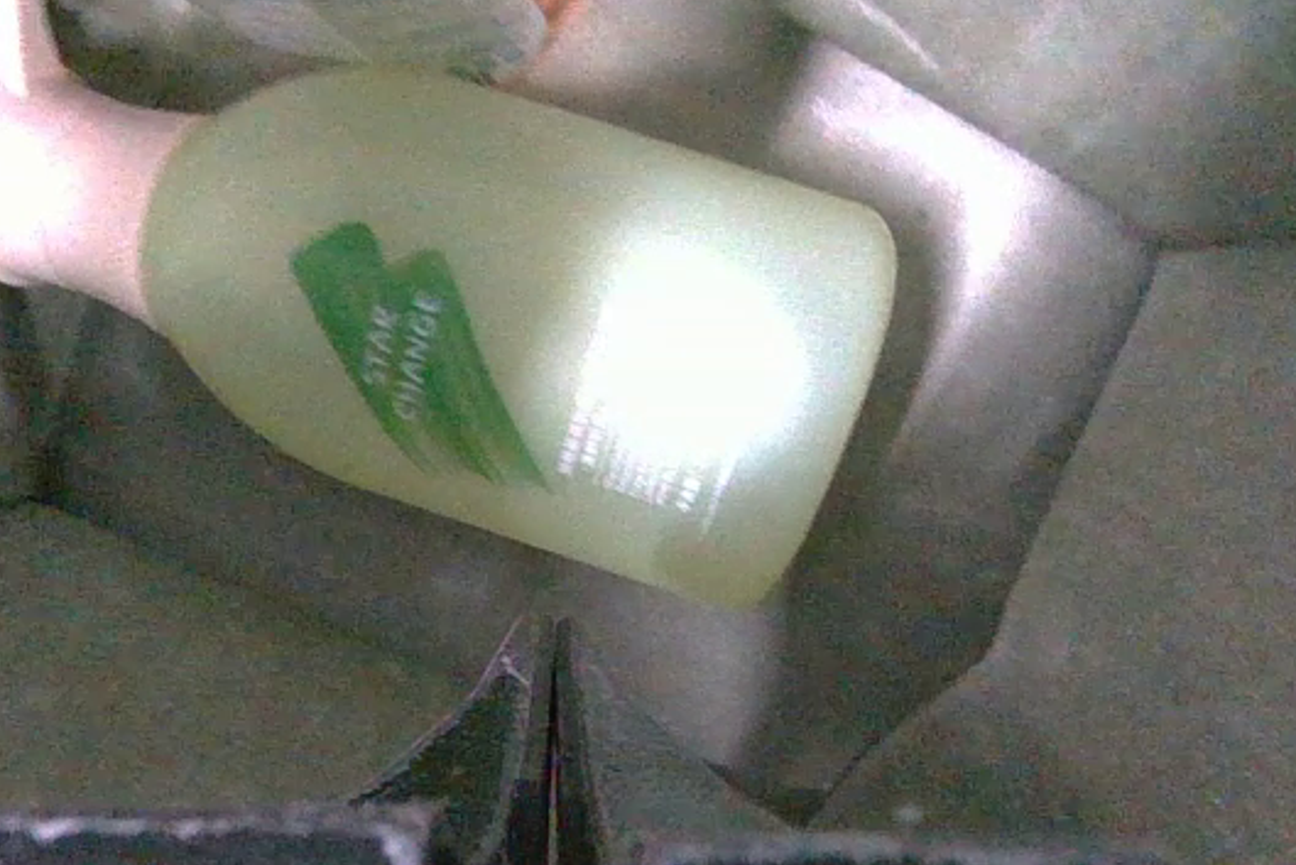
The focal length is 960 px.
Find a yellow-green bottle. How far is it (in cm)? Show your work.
Location: (576, 336)
Endpoints: (333, 473), (456, 82)
Span in the image = √((456 - 333)² + (473 - 82)²) = 410 px
Actual span ≈ 8.0 cm
Depth = focal length · actual span / span in the image = 960 · 8.0 / 410 = 18.7 cm
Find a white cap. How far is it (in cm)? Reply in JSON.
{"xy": [55, 160], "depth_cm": 19.0}
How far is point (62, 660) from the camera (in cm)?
18.5
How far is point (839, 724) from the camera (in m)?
0.242
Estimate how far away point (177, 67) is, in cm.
21.4
